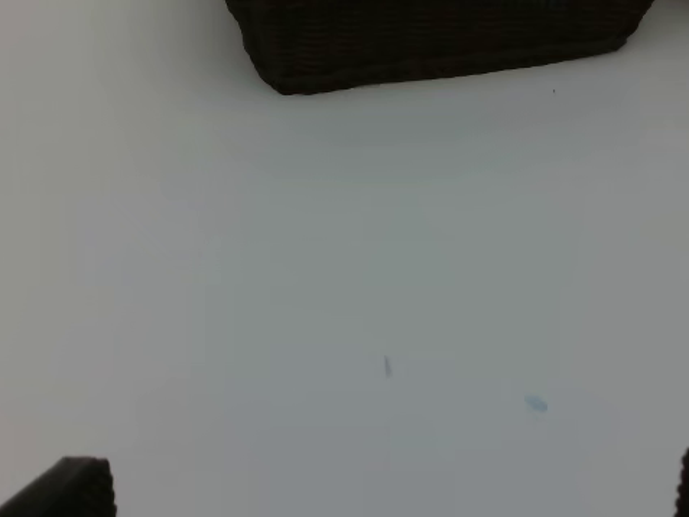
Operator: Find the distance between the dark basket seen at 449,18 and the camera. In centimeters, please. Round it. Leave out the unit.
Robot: 49
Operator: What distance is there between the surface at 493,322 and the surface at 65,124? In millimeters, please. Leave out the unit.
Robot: 267
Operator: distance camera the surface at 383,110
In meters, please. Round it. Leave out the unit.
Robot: 0.52
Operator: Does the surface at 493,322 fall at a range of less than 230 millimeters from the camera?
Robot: nope
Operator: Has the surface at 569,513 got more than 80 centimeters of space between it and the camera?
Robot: nope
